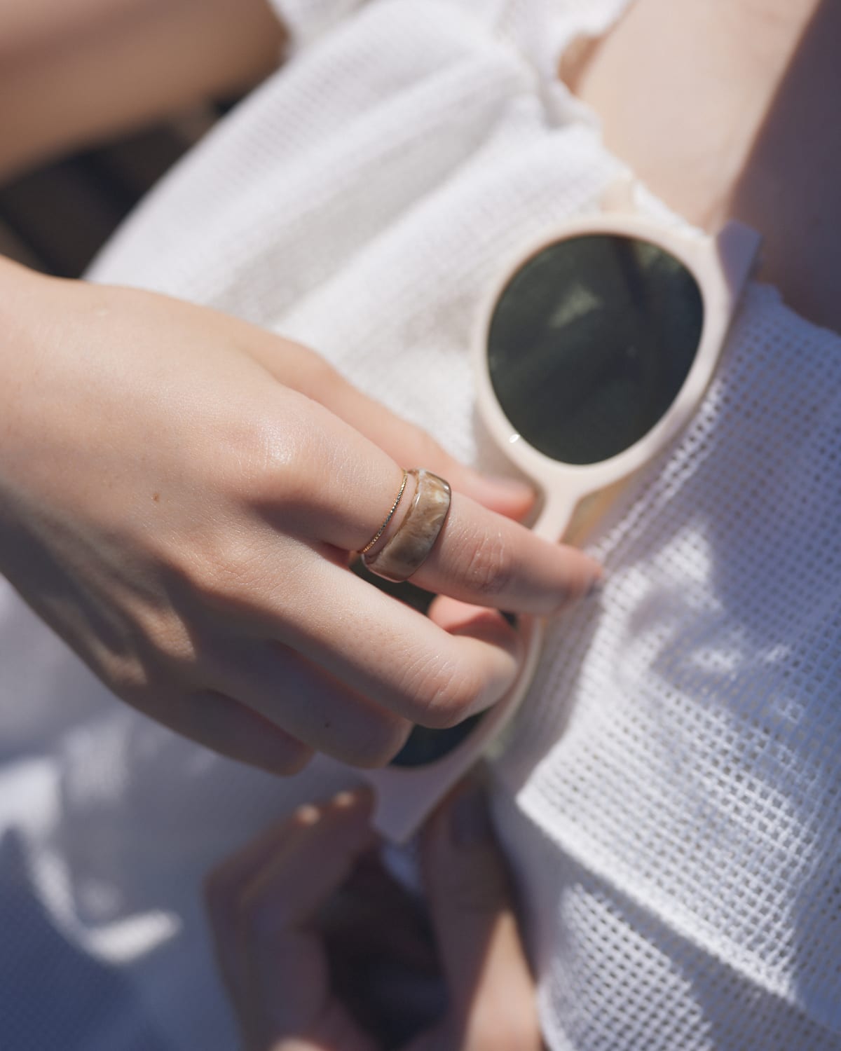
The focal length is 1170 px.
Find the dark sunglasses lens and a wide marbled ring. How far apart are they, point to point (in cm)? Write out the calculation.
Dark sunglasses lens: pixel (593, 344), depth ~ 23.5 cm
Wide marbled ring: pixel (413, 530), depth ~ 21.1 cm
Gap in the image plane ~ 5.2 cm
Depth gap = 23.5 - 21.1 = 2.4 cm
Total distance = sqrt(gap in the image plane**2 + depth gap**2) = sqrt(5.2**2 + 2.4**2) = 5.7 cm
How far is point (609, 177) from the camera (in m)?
0.247
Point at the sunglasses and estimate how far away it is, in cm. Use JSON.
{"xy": [579, 411], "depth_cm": 23.8}
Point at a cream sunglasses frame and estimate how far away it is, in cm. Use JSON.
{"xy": [570, 479], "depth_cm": 23.6}
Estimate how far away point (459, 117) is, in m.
0.262
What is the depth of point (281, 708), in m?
0.220
